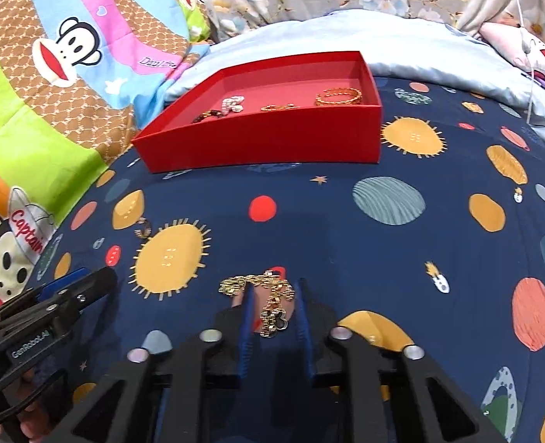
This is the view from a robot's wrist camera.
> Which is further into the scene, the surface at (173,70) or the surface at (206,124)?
The surface at (173,70) is deeper.
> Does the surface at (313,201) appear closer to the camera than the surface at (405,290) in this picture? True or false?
False.
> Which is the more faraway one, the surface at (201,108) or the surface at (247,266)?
The surface at (201,108), it's more distant.
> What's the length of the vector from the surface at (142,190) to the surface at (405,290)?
It's about 256 mm.
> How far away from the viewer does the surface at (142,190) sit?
234 mm.
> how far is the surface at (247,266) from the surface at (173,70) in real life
Around 589 mm.
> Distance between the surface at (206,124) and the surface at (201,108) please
Around 180 mm, point to point.
